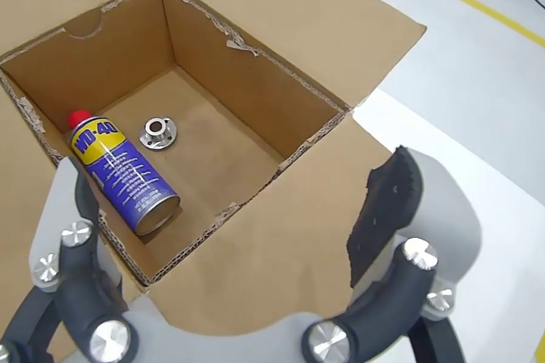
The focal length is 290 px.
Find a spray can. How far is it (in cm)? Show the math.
Location: (121, 173)
Opposite edges: (98, 185), (139, 152)
Size in the image = sqrt((139 - 98)^2 + (185 - 152)^2) = 53 px
True size ≈ 6.0 cm
Depth = focal length * true size / size in the image = 290 * 6.0 / 53 = 32.8 cm
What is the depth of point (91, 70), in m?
0.40
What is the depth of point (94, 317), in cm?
6.7
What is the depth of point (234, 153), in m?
0.42
